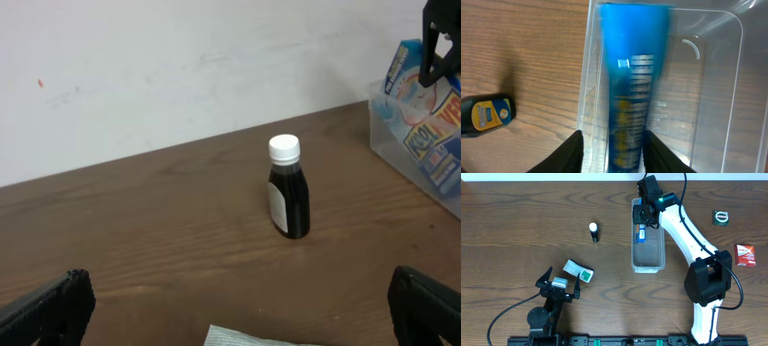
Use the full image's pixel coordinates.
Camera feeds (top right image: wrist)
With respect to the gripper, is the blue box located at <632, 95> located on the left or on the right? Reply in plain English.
The side of the gripper that the blue box located at <632, 95> is on is the right.
